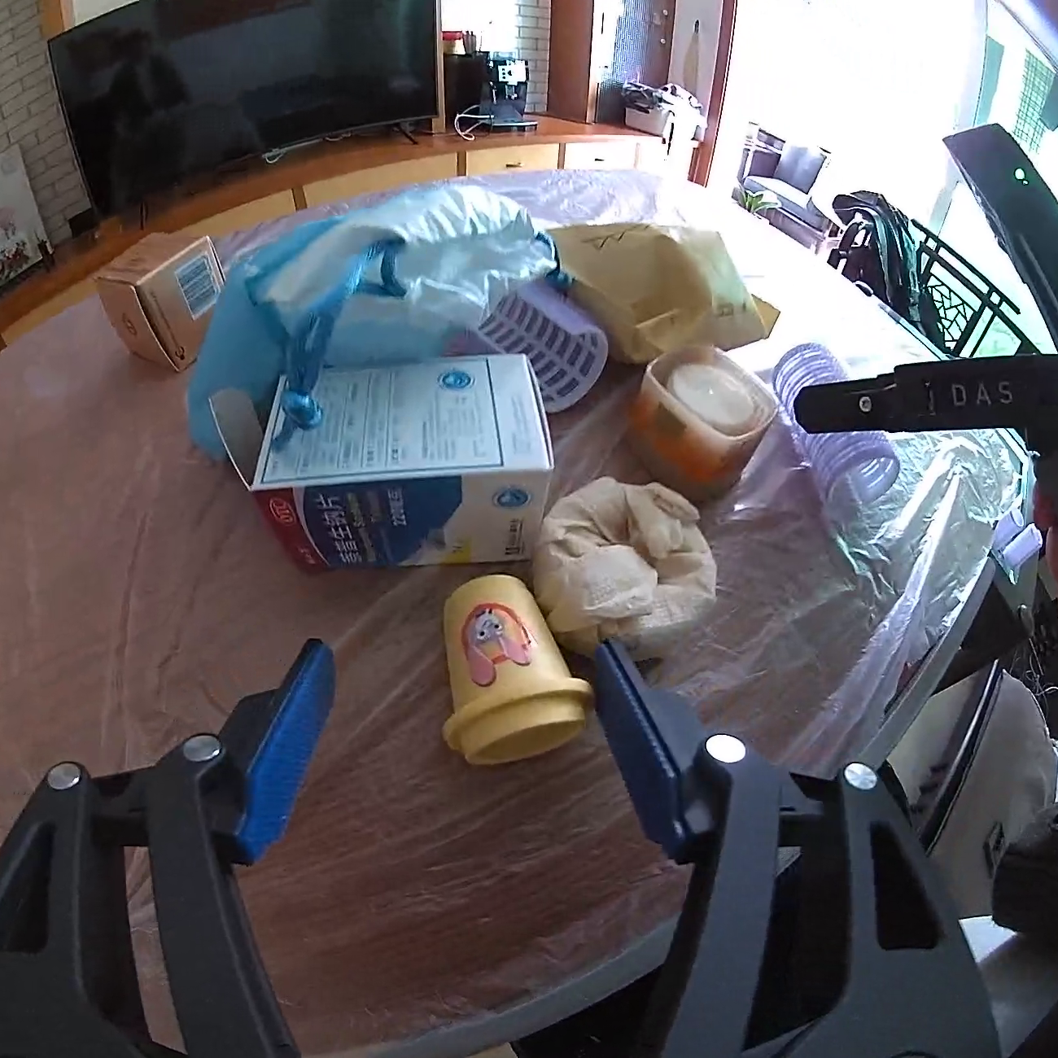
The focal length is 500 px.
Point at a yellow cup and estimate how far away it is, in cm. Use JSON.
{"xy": [506, 668], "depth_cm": 10.4}
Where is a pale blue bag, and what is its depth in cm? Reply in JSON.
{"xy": [368, 277], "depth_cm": 9.8}
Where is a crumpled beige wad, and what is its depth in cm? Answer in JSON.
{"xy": [624, 570], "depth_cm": 12.2}
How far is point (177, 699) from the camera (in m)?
0.128
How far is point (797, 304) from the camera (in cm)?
25.2
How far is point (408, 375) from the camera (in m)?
0.134
